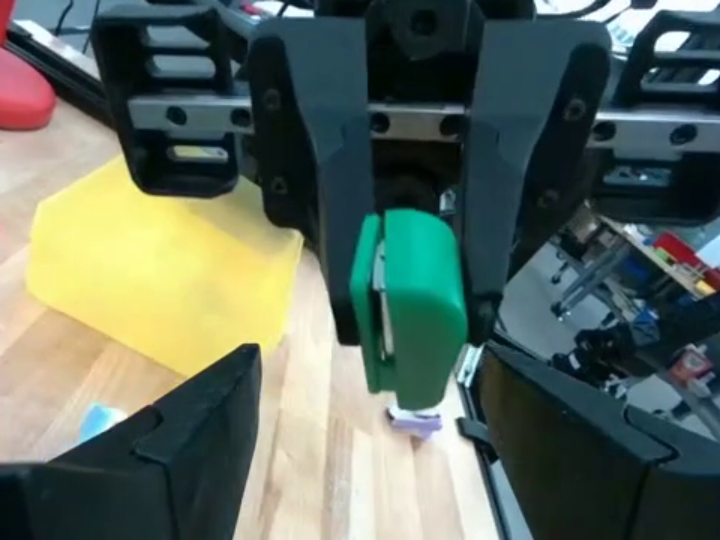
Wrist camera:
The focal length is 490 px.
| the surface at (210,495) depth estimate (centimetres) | 7.2 |
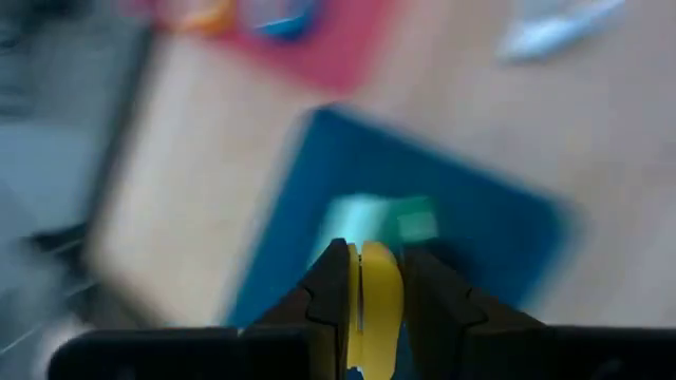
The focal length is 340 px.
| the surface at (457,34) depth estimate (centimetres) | 27.1 |
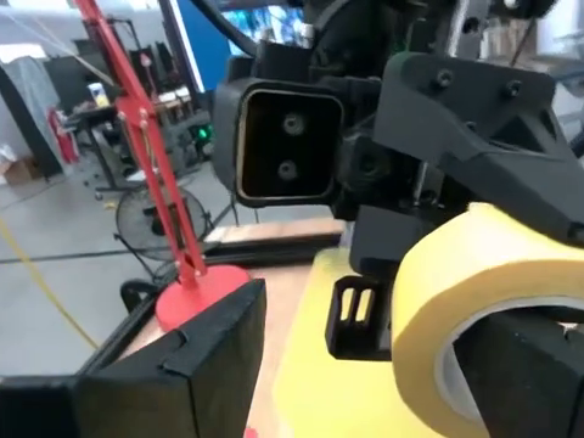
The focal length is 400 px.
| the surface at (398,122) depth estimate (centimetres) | 12.6 |
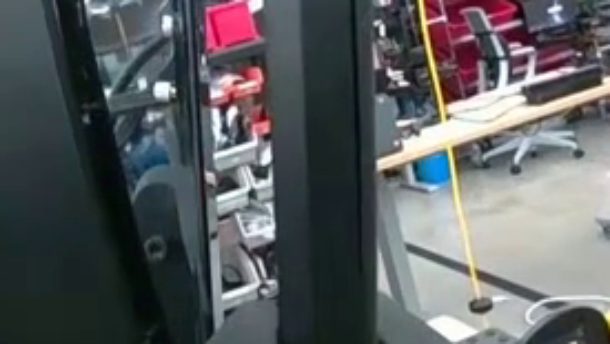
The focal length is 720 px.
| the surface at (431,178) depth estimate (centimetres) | 468.4 |
